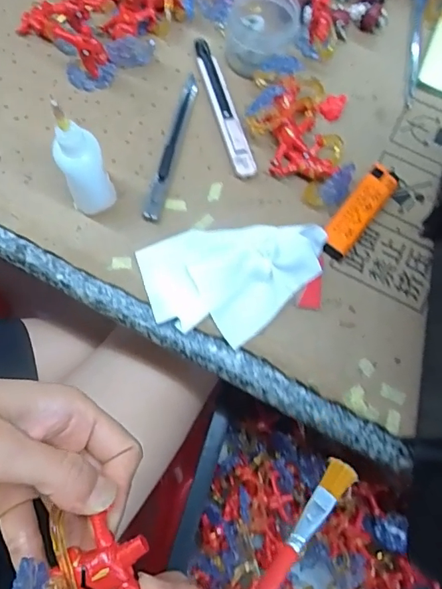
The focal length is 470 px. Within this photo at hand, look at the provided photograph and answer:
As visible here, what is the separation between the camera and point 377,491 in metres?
0.46

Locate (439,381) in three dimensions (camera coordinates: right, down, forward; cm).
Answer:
(14.1, 5.6, 32.4)

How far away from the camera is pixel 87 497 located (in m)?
0.20

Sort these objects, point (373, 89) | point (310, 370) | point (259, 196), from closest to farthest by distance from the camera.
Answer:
point (310, 370) < point (259, 196) < point (373, 89)

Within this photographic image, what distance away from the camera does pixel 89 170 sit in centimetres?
29.2

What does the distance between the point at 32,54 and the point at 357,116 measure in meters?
0.27

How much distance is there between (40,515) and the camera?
218 millimetres

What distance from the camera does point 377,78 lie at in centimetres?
40.4

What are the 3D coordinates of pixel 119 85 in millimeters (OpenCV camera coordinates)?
(-82, -169, 368)

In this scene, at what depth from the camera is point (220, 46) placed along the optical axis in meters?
0.39

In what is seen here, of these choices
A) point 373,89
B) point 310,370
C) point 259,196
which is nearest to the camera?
point 310,370

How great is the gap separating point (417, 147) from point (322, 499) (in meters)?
0.28

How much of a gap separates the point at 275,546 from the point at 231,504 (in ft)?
0.19

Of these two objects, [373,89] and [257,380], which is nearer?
[257,380]

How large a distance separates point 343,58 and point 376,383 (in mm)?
274

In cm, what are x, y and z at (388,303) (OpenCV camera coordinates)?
(11.6, 0.5, 34.1)

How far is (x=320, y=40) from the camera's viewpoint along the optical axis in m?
0.36

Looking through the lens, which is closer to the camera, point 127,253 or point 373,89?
point 127,253

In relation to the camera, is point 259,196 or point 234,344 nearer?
point 234,344

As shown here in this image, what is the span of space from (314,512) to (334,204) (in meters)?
0.21

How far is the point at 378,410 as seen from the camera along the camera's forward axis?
1.040 ft

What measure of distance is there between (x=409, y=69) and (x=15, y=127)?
32.6 cm

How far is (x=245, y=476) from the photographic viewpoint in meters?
0.48
